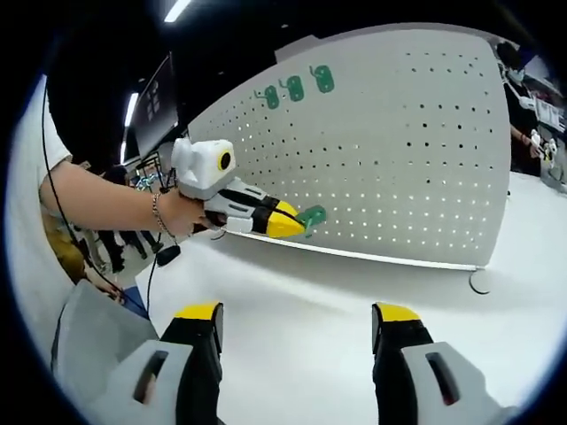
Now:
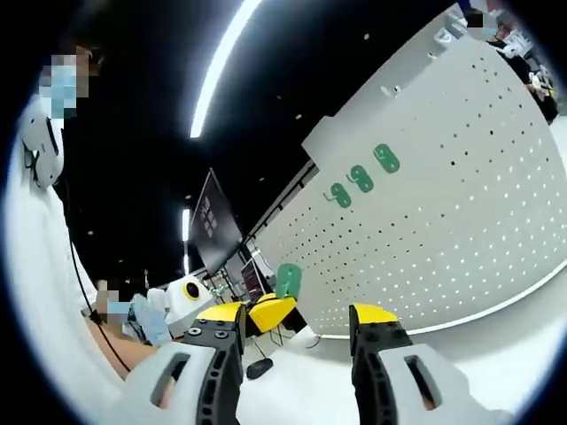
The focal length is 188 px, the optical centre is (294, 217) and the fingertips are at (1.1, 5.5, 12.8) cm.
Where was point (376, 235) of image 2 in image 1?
[297, 146]
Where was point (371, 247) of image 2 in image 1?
[285, 152]
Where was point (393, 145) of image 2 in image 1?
[336, 71]
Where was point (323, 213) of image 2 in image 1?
[252, 110]
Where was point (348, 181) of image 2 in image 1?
[280, 85]
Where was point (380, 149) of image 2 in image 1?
[322, 69]
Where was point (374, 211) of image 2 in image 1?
[300, 121]
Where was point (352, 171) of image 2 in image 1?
[289, 79]
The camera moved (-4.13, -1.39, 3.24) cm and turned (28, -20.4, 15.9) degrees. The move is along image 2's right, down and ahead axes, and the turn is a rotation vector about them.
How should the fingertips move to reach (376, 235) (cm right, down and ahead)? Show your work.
Same point in image 1: (297, 146)
Lens distortion: too large to triangulate
Estimated depth: about 28.4 cm
Right of the camera: about 13.4 cm
Down from the camera: about 3.0 cm
From the fingertips = (right, down, depth) - fingertips = (13.4, 3.0, 28.4) - (1.1, 5.5, 12.8) = (12.3, -2.5, 15.6) cm
Between the fingers? no
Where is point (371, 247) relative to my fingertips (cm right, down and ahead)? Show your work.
Same point in image 1: (285, 152)
Lens distortion: too large to triangulate
Estimated depth: about 29.6 cm
Right of the camera: about 13.0 cm
Down from the camera: about 5.0 cm
From the fingertips = (right, down, depth) - fingertips = (13.0, 5.0, 29.6) - (1.1, 5.5, 12.8) = (11.9, -0.5, 16.8) cm
Between the fingers? no
